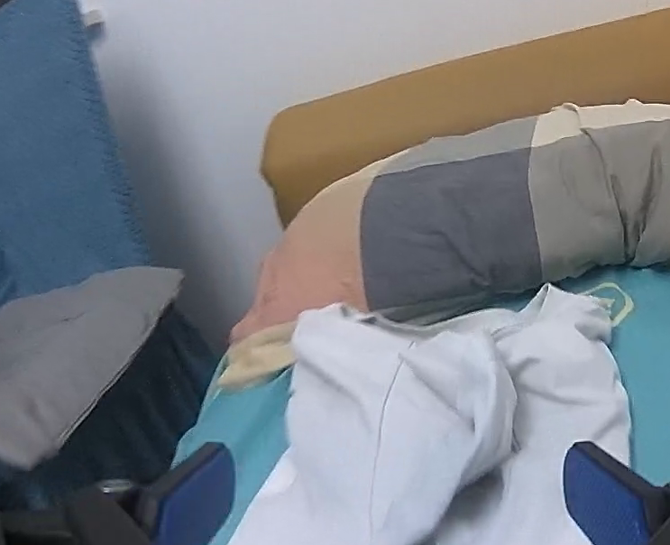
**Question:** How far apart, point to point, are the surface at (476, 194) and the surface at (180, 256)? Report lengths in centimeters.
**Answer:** ~81.0 cm

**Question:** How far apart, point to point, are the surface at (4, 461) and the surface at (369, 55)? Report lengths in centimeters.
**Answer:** ~76.7 cm

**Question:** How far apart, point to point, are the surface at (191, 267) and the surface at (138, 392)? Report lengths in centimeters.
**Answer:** ~37.7 cm

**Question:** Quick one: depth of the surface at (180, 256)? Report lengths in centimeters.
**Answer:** Roughly 128.9 cm from the viewpoint.

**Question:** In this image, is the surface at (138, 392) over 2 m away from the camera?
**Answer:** Nope

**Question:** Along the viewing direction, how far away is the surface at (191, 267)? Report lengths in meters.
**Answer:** 1.290 m from the camera.

